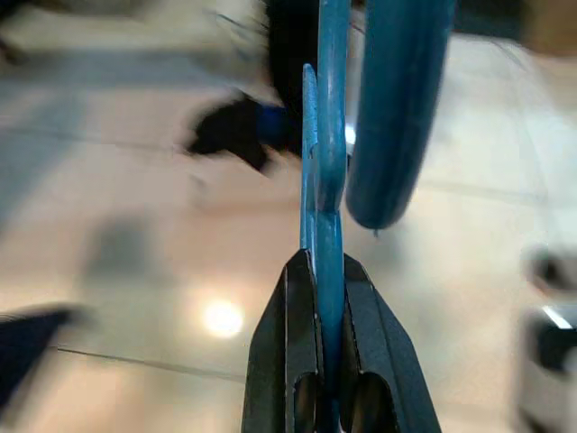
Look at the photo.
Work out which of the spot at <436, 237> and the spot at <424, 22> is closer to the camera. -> The spot at <424, 22> is in front.
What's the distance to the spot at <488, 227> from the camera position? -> Its depth is about 870 mm.
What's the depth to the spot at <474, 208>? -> About 893 mm.
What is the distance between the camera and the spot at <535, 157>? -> Somewhere near 963 mm.
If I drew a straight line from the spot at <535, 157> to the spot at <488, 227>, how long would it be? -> I get 271 mm.
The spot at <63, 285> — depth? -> Depth: 827 mm.
